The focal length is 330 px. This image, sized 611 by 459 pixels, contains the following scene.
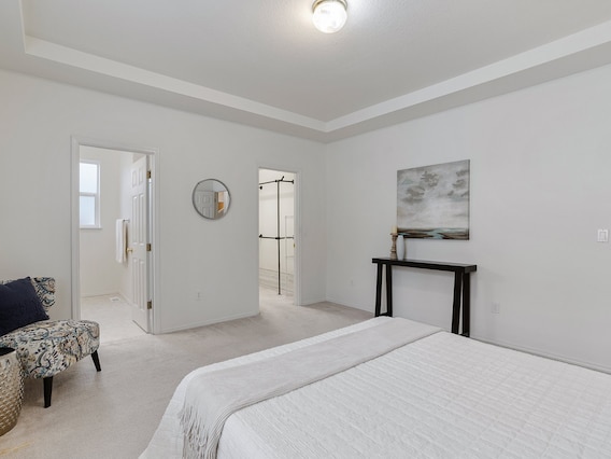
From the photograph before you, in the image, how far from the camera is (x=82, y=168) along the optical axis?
550 centimetres

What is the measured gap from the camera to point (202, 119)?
3972mm

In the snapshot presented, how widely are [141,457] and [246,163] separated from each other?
3.40m

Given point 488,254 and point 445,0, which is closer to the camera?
point 445,0

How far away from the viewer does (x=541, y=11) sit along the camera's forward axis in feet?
7.72

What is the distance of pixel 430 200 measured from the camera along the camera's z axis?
13.1 feet

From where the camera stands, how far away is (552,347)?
10.3ft

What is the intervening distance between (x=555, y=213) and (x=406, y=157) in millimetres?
1701

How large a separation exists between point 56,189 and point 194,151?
1.45 m

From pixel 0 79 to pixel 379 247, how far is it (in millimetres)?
4313

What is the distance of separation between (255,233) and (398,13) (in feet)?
9.69

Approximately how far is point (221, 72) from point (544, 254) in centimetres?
351

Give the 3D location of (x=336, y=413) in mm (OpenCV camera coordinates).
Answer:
(112, 680, 1238)

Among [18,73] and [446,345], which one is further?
[18,73]

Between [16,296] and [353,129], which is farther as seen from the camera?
[353,129]

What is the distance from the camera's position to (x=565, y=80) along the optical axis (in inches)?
120

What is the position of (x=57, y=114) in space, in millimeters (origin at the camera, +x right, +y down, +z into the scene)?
(-2300, -1061, 2990)

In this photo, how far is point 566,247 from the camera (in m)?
3.07

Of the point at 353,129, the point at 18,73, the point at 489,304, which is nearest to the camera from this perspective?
the point at 18,73

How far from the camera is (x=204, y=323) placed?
13.1 ft

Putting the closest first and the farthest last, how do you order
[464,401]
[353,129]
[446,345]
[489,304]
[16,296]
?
1. [464,401]
2. [446,345]
3. [16,296]
4. [489,304]
5. [353,129]

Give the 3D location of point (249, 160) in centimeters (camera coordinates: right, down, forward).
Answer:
(-76, -93, 441)

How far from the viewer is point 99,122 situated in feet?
10.6
